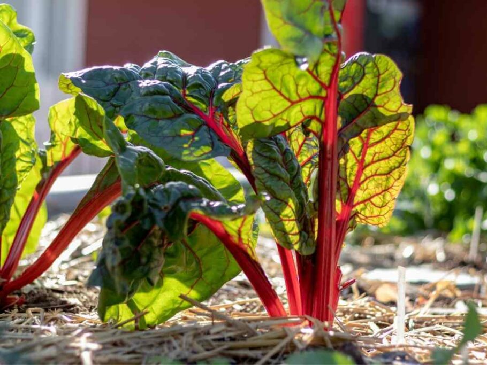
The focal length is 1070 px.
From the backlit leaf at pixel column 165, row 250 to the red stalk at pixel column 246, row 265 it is 98 millimeters.
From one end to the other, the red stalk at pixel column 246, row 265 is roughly 153 millimeters.
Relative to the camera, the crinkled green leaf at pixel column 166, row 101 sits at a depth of 1165 millimeters.
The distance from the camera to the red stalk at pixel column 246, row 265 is 1195 millimeters.
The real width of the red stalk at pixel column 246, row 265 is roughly 18 millimeters.
